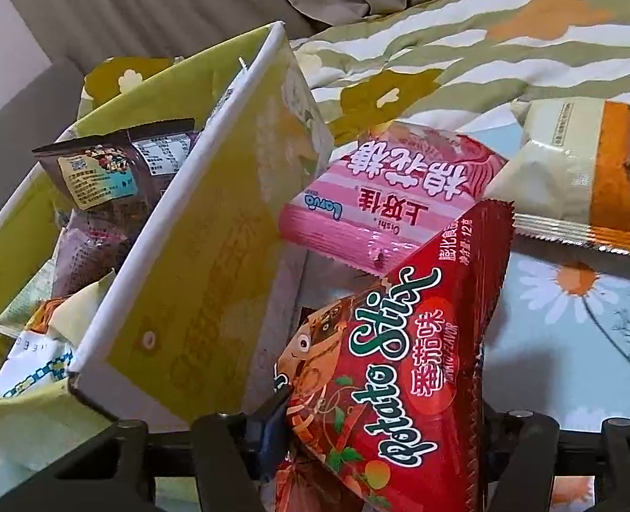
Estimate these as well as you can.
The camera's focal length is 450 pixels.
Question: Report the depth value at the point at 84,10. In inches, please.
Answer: The depth is 50.0 inches.

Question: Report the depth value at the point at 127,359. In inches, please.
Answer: The depth is 5.2 inches.

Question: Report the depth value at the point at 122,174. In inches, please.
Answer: The depth is 9.3 inches.

